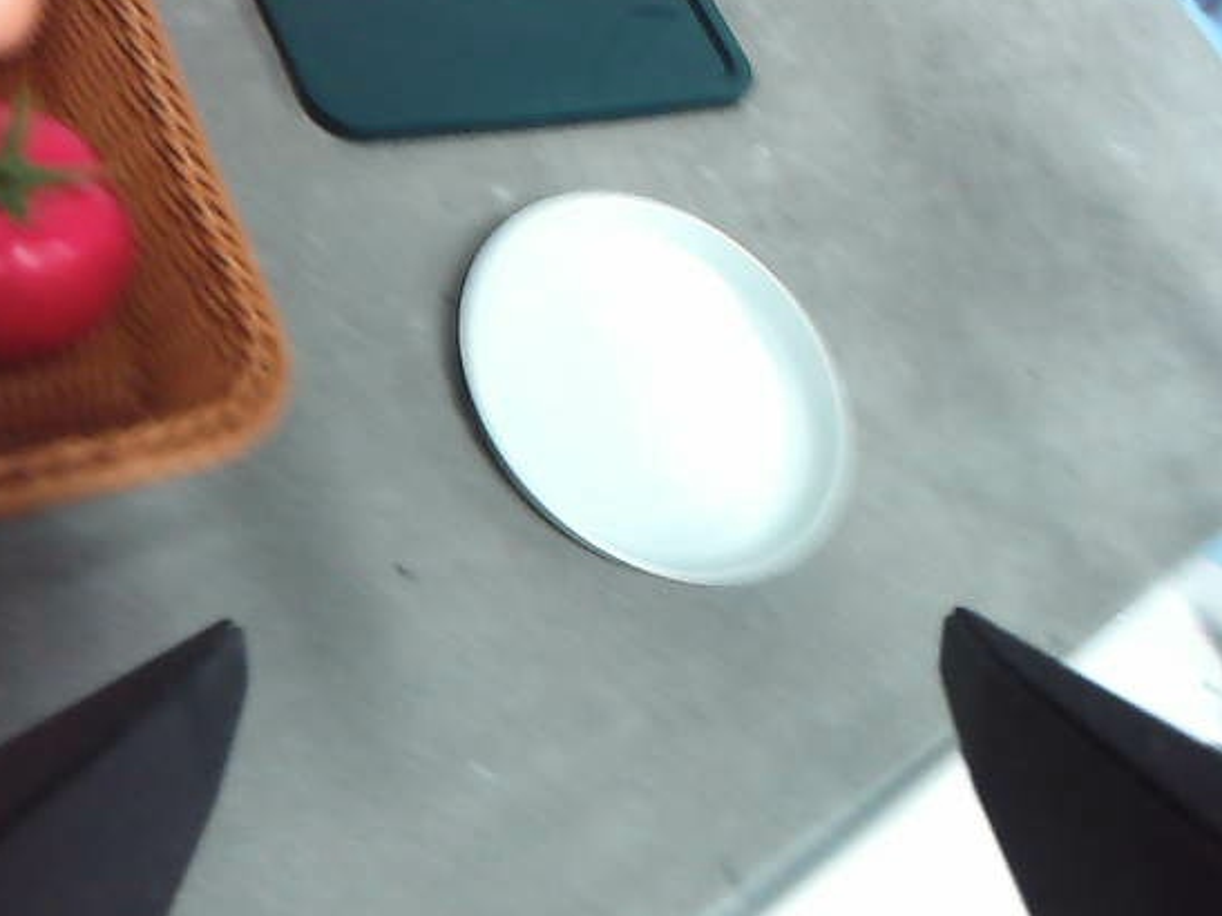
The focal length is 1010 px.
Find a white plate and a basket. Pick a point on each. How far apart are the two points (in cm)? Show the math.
White plate: at (653, 385), depth ≈ 45.4 cm
Basket: at (175, 385), depth ≈ 33.3 cm
Gap in the image plane ≈ 16.3 cm
Depth gap = 45.4 - 33.3 = 12.1 cm
Straight-line distance = √(gap in the image plane² + depth gap²) = √(16.3² + 12.1²) = 20.3 cm
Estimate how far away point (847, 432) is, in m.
0.475
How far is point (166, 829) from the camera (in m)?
0.104
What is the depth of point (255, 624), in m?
0.336
